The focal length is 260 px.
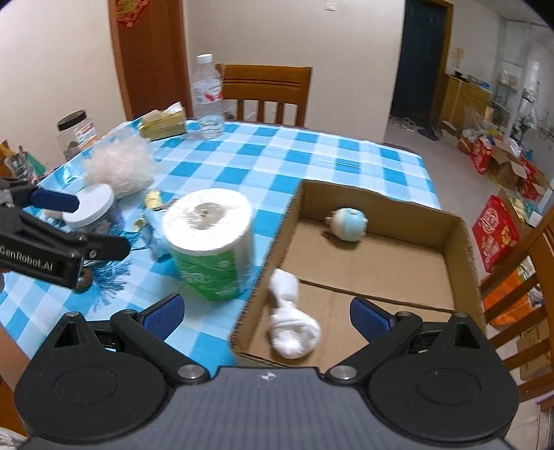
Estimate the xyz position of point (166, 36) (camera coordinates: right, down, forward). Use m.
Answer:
(-0.866, -1.702, 1.554)

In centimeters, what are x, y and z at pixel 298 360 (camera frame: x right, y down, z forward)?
(3.0, 12.5, 24.1)

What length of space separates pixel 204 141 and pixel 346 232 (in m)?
0.448

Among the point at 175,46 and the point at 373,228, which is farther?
the point at 175,46

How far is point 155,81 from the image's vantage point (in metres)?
1.798

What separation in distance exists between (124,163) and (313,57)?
6.097ft

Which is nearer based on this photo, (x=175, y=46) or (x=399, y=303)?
(x=399, y=303)

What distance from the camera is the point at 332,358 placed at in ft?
0.793

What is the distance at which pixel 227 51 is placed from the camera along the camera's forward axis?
1.722 meters

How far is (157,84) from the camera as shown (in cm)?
181.5

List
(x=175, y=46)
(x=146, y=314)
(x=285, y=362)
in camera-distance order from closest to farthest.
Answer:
(x=146, y=314)
(x=285, y=362)
(x=175, y=46)

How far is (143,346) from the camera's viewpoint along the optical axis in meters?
0.070

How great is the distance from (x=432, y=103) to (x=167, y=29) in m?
3.463

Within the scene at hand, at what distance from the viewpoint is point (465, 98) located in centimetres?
225.9

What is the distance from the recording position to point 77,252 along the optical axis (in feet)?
0.394

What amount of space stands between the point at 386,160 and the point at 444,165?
7.251ft

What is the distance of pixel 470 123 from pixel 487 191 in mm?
1318

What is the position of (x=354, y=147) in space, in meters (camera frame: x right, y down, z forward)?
(0.211, -0.223, 0.588)

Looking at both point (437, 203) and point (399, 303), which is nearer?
point (399, 303)

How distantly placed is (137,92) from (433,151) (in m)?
2.995

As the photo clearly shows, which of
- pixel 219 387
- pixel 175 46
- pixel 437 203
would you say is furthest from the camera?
pixel 175 46

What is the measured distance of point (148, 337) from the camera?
0.248ft

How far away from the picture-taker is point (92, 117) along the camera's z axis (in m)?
1.141
